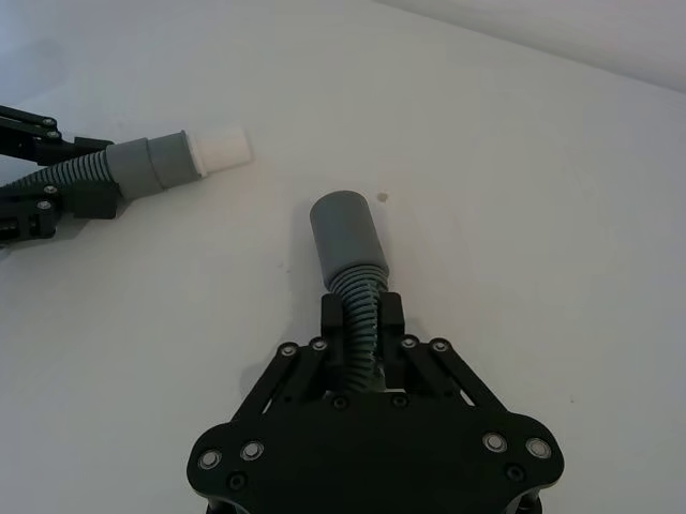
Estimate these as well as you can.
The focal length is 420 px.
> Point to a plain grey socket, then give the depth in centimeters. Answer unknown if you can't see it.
(x=348, y=239), 17.1 cm
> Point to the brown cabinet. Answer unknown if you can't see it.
unknown
